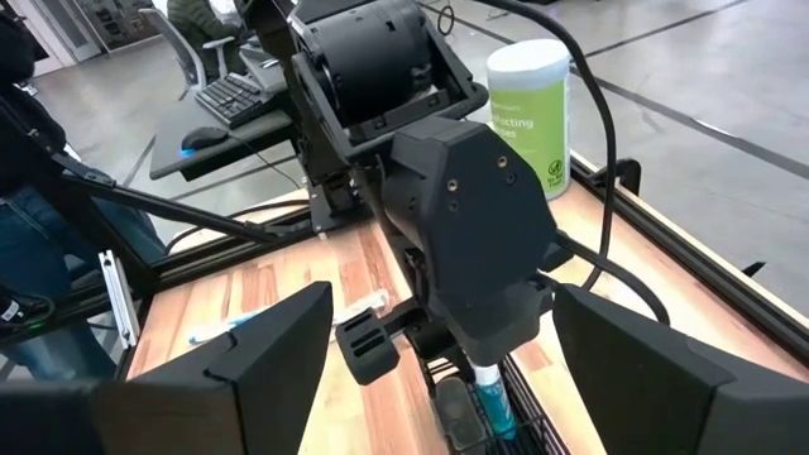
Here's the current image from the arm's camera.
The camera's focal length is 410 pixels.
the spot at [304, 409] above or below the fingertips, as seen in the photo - Below.
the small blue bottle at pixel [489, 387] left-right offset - 6 centimetres to the right.
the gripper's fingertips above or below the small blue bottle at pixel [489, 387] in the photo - Above.
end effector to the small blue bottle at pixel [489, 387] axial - 17 centimetres.
